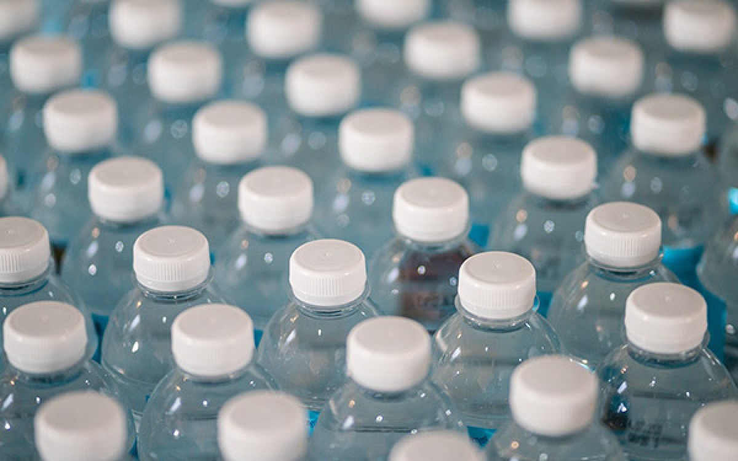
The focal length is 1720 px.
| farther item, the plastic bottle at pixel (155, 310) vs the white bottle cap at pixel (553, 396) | the plastic bottle |
